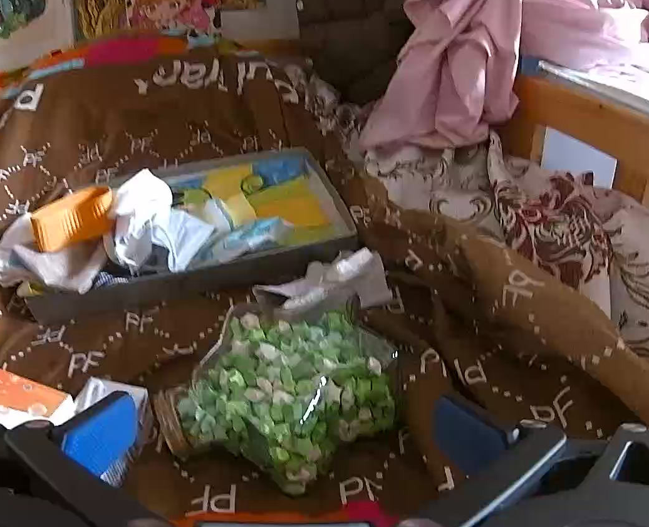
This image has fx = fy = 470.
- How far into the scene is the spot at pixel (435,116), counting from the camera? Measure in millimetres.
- Around 578 mm.
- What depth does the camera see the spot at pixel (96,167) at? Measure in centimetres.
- Around 63.5 cm.
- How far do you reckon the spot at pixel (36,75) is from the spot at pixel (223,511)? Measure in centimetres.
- Around 86.2 cm.
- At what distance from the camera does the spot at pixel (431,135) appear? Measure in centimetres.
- Around 57.6 cm.
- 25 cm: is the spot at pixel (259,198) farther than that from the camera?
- Yes.
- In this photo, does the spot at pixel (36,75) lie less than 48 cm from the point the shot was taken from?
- No.
